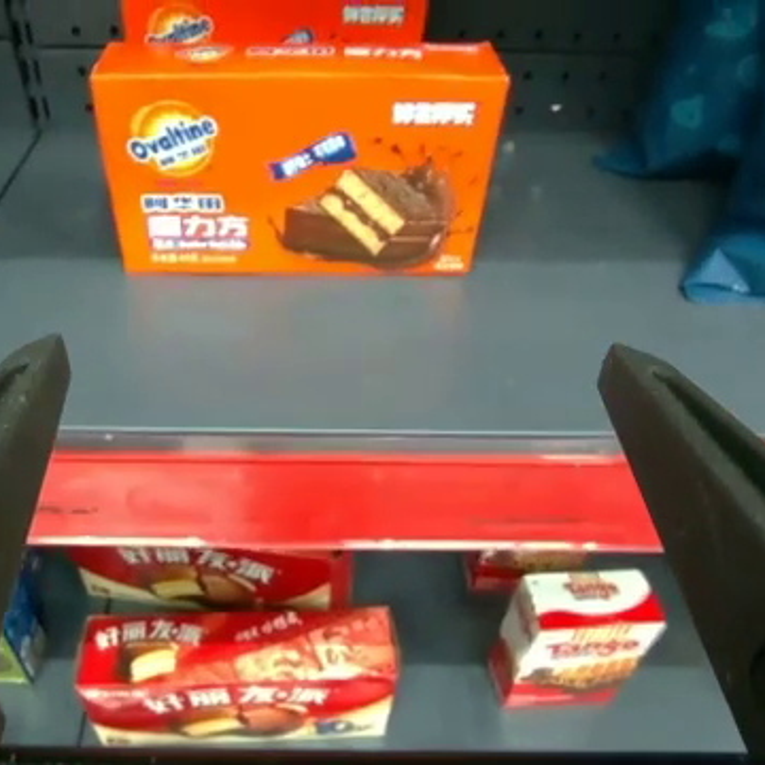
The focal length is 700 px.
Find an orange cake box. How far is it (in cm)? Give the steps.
Pixel: (296, 151)
Endpoints: (105, 158), (491, 158)
Size in the image = 491 − 105 = 386 px
True size ≈ 17.9 cm
Distance = focal length × true size ÷ size in the image = 700 × 17.9 ÷ 386 = 32.5 cm
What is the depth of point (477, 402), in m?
0.284
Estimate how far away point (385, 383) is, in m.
0.294
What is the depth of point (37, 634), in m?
0.626
